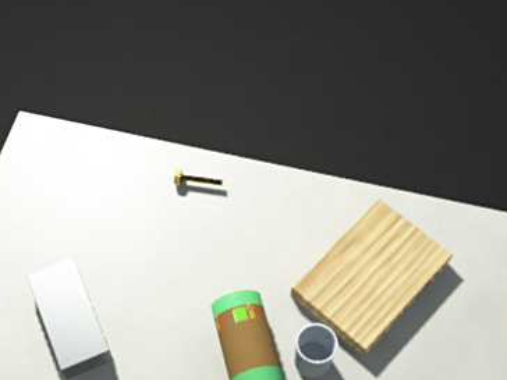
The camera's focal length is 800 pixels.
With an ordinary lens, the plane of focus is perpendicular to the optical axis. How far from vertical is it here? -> about 60°
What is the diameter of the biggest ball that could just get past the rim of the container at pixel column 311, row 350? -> about 36 millimeters
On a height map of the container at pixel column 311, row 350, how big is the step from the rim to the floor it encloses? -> about 45 millimeters
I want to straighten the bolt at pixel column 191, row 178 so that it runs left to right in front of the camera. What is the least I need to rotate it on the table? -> about 9°
